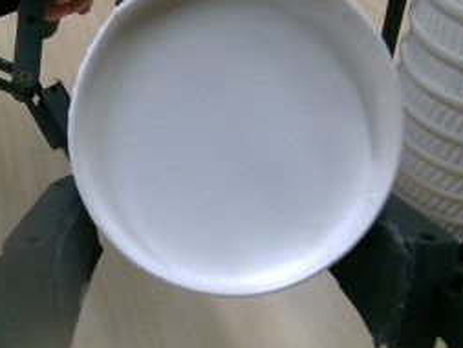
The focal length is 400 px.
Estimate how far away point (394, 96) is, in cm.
7.0
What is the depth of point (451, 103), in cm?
14.1
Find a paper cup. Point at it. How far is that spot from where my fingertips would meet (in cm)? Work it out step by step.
Where the fingertips would meet: pixel (204, 198), depth ≈ 11.2 cm
Paper cup: pixel (236, 112), depth ≈ 7.5 cm
Ahead = object depth - fingertip depth = 7.5 - 11.2 = -3.7 cm
Right of the fingertips ≈ 0.3 cm
Down from the fingertips ≈ -1.8 cm
Distance = √(ahead² + right² + down²) = √((-3.7)² + 0.3² + (-1.8)²) = 4.1 cm
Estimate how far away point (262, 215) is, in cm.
7.7
